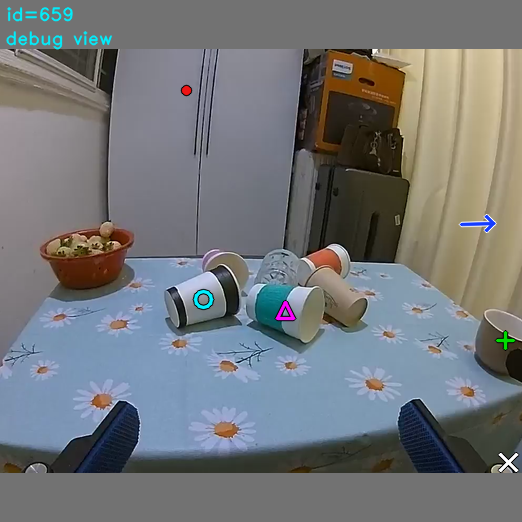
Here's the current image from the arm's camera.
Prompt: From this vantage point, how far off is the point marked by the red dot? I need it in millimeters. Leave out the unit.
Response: 1523

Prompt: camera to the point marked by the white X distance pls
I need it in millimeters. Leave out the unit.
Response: 341

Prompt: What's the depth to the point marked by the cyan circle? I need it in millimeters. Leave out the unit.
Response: 425

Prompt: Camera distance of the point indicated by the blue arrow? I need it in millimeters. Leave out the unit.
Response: 952

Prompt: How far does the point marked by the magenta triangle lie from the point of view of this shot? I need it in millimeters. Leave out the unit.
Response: 405

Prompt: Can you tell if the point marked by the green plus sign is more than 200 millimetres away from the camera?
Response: Yes

